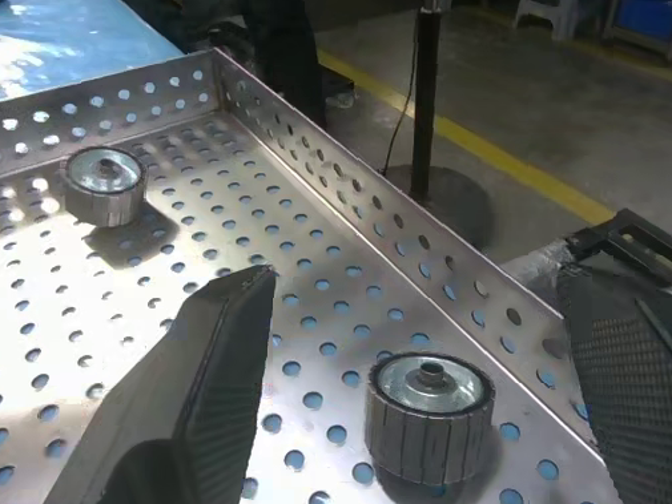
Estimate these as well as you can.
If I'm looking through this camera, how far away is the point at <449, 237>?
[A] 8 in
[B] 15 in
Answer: [A]
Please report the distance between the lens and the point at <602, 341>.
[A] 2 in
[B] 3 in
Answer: [B]
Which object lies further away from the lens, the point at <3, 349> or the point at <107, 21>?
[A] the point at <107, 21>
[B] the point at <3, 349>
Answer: [A]
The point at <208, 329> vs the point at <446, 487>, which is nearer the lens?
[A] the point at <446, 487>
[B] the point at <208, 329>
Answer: [B]
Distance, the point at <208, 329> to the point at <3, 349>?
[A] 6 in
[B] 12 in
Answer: [A]
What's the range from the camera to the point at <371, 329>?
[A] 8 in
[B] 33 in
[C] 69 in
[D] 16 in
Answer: [A]
